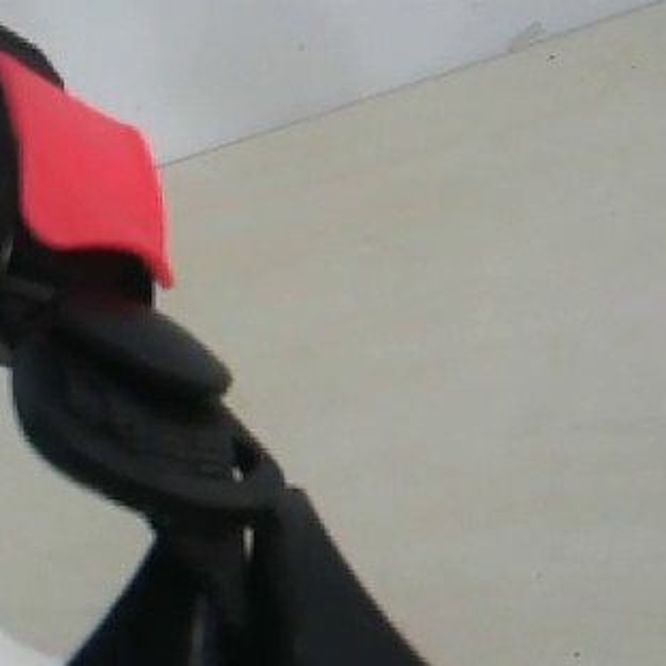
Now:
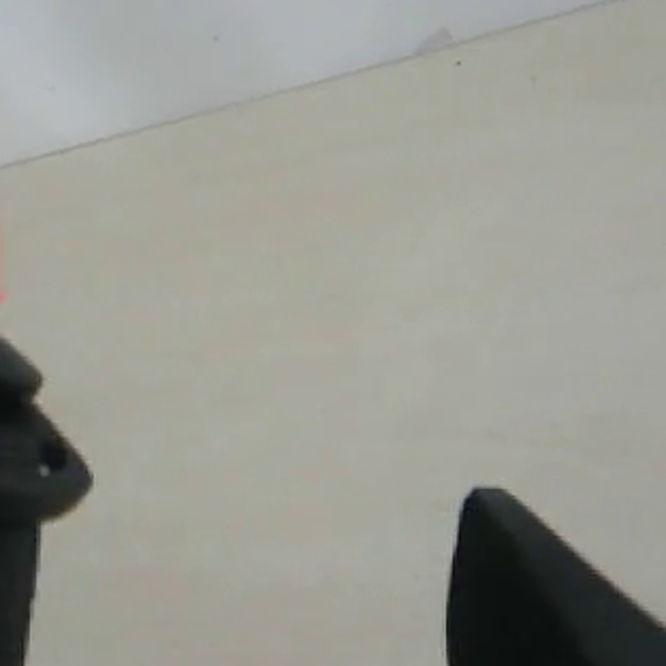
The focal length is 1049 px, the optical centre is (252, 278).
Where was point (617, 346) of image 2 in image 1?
[662, 302]
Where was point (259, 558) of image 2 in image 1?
hidden
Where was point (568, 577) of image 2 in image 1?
on the gripper
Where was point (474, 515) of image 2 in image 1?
on the gripper
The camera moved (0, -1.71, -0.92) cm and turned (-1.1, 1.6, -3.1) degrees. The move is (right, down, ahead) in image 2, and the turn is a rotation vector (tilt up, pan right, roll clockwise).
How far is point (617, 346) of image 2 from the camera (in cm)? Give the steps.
Match in image 1: (662, 302)
Lens distortion: small
Without the rotation = (662, 302) rotated by (1.1, -1.6, 3.1) degrees = (627, 303)
Disparity in y = 303 - 346 = -43 px
Pixels from centre = 303 - 278 = 25 px
Depth = (focal length · move down - pixels from centre · move ahead) / disparity = (1049 · (-1.71) - 25 · (-0.92)) / (-43) = (-1793.79 - (-23)) / (-43) = -1770.79 / (-43) = 41.2 cm
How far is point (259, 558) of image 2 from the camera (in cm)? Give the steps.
Match in image 1: hidden, so can't triangulate
Depth ≈ 42.2 cm
